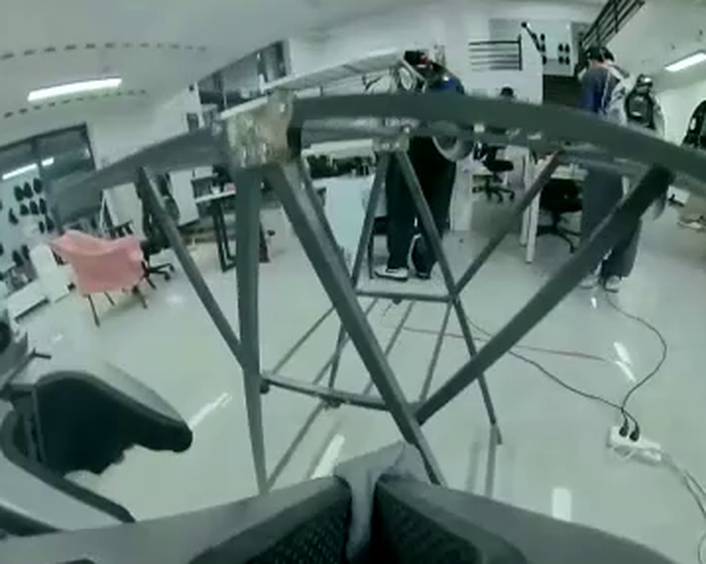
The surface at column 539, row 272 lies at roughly 205 cm from the camera.
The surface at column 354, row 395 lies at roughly 42 cm from the camera.
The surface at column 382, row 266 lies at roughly 232 cm from the camera.
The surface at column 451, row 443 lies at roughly 87 cm from the camera.
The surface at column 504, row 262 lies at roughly 230 cm from the camera.
